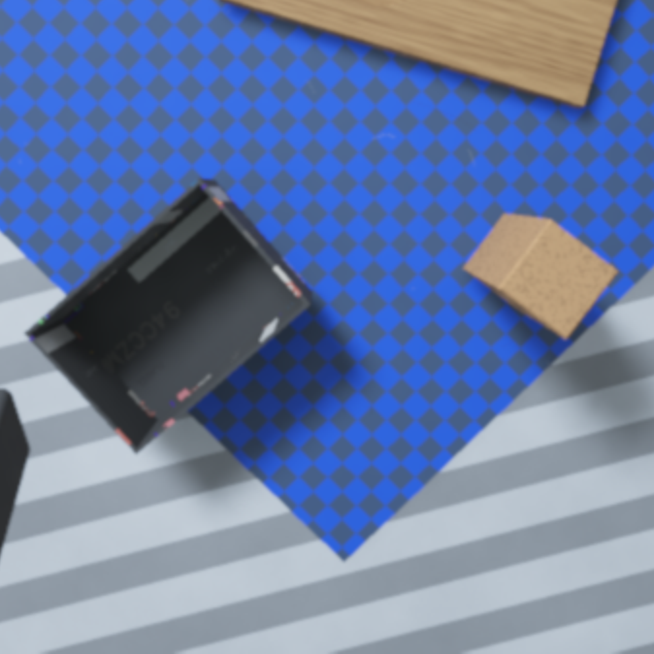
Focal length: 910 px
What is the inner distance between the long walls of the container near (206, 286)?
5.7cm.

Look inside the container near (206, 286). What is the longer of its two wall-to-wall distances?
8.3cm.

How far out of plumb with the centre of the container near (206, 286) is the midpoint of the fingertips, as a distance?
6.8cm.

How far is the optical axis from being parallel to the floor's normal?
8°.

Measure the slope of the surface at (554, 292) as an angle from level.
0°.

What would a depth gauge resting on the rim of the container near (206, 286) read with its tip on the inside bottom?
4.3cm.

